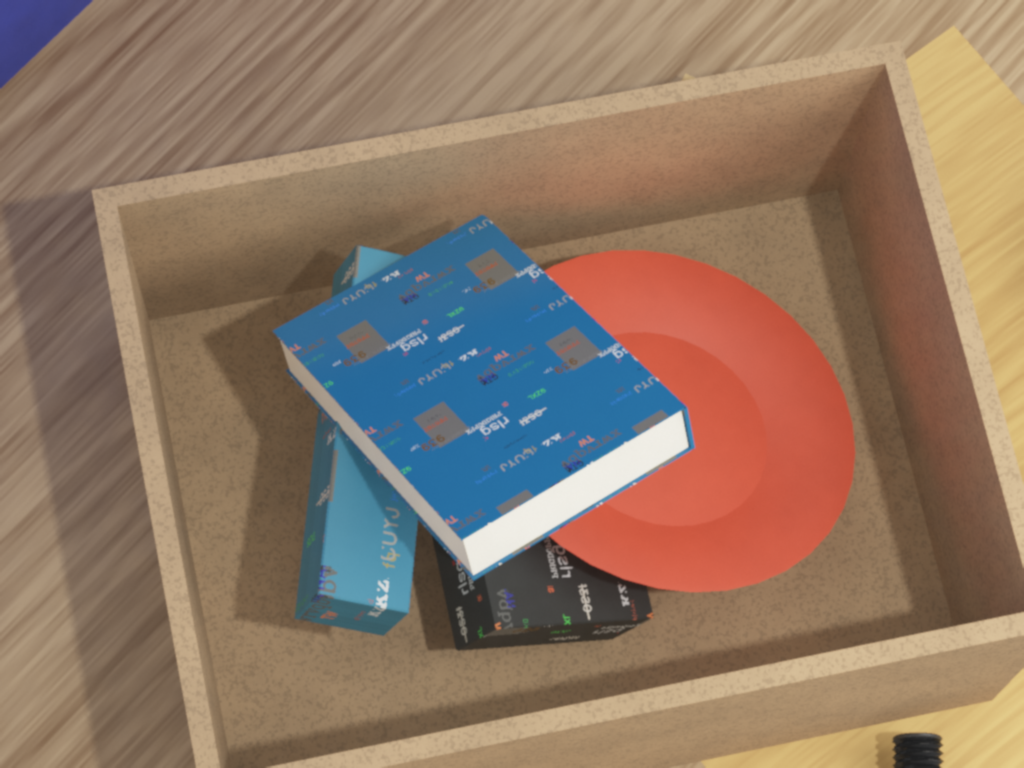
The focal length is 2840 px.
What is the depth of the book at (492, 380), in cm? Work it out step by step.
Physical size ≈ 12.5 cm
Endpoints: (383, 479), (578, 305)
Apparent size = sqrt((578 - 383)^2 + (479 - 305)^2) = 261 px
Distance from the camera = focal length * physical size / apparent size = 2840 * 12.5 / 261 = 136.0 cm
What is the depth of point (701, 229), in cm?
153.7
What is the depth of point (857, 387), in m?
1.51
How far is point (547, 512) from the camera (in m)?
1.28
